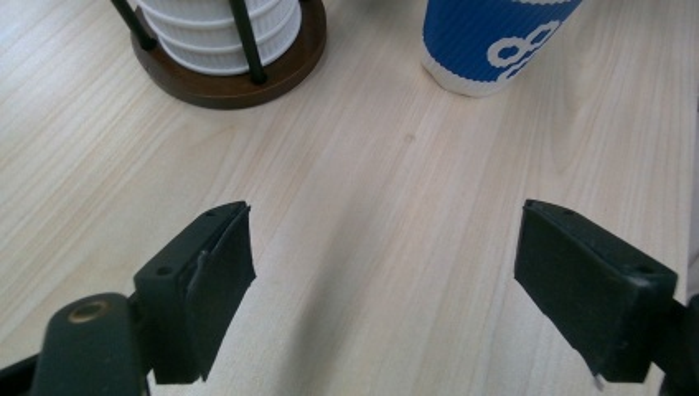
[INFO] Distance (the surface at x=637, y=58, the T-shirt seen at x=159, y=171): Not found
